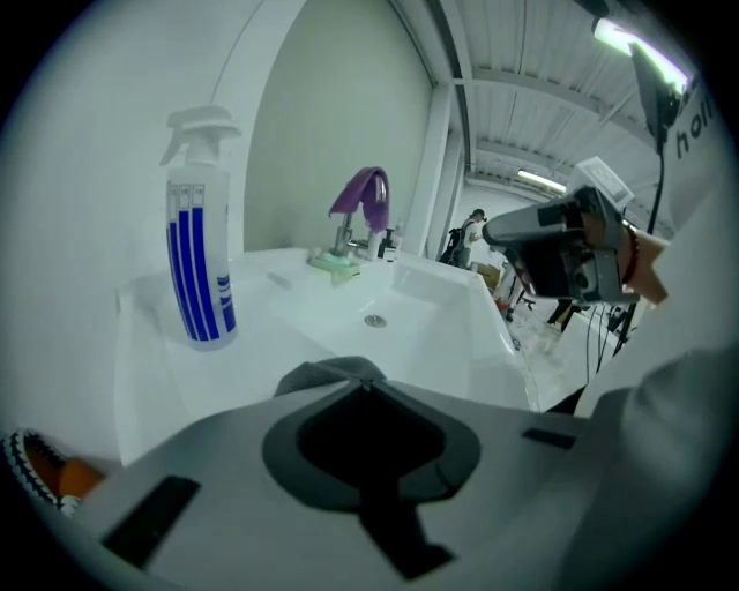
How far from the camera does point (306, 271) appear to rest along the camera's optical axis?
1.295 feet

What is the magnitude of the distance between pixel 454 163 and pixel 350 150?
7.404 feet

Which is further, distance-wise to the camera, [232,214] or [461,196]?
[461,196]

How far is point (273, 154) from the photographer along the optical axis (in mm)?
409

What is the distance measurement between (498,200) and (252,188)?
16.366ft

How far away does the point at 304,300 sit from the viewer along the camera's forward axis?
1.166ft

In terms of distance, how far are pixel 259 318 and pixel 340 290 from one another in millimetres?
251

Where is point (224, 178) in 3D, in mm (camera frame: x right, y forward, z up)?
(-133, 116, 109)

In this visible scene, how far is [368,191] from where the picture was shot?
0.37m

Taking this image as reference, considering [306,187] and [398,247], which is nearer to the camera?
[306,187]

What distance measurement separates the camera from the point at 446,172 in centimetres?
209.0

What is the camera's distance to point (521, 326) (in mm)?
2350

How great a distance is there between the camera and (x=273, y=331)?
0.678ft

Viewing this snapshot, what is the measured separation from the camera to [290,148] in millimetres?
445

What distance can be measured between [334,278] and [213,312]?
0.30 meters

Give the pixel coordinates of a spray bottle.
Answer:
(199, 248)

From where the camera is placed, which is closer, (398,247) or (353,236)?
(398,247)

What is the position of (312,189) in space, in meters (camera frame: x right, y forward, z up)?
(-0.214, 0.596, 0.409)
